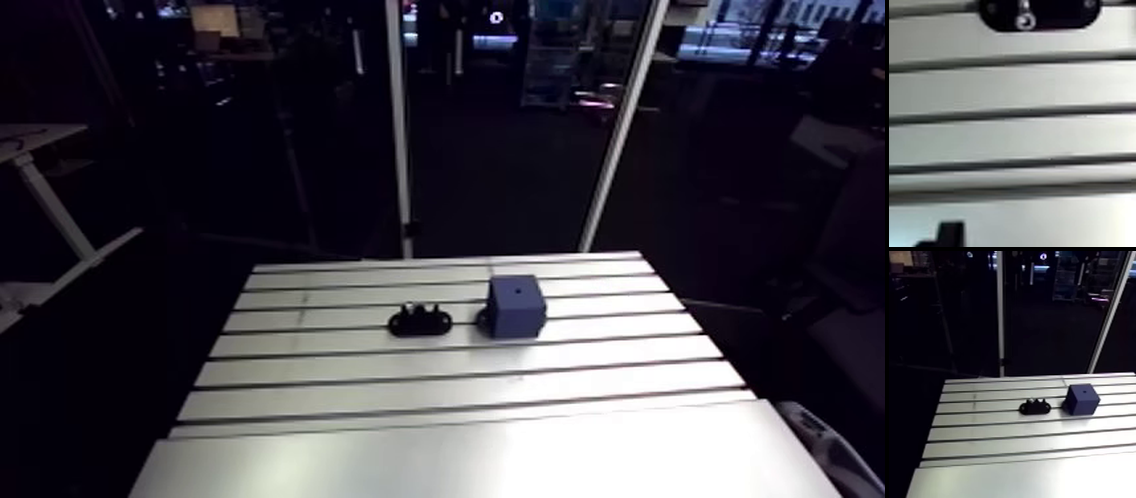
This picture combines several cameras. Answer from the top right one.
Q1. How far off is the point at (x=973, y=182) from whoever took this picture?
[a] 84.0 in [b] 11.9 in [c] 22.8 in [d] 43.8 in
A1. c

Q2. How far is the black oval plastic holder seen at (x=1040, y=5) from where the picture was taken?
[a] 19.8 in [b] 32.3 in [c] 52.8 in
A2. a

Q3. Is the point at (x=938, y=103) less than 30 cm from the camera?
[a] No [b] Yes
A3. a

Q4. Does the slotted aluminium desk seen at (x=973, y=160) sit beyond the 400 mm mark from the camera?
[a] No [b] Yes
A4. b

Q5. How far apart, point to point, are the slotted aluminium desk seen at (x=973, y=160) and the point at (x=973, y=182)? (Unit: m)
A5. 0.023 m

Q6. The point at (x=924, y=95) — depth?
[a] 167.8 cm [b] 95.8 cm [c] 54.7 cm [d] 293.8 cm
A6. c

